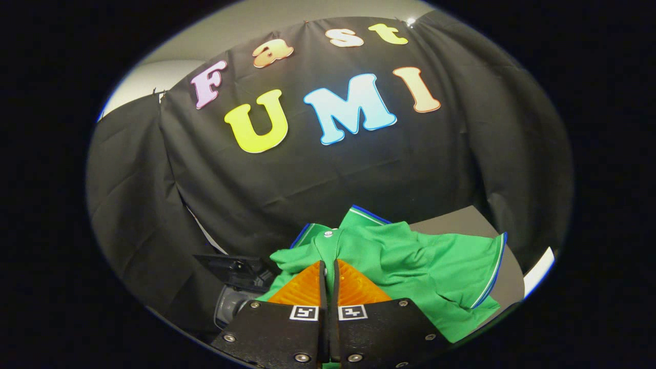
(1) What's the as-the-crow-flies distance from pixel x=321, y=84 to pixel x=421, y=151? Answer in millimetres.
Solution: Roughly 585 mm.
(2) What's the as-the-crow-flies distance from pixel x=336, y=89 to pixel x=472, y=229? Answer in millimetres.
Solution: Roughly 757 mm.
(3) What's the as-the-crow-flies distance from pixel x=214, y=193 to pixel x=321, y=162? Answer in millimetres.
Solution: Roughly 610 mm.
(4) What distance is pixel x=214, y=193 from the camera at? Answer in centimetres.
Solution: Estimated at 74.7 cm.
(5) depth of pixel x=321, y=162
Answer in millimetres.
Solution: Maybe 755 mm.
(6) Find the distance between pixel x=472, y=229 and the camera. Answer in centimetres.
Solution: Its depth is about 20.4 cm.
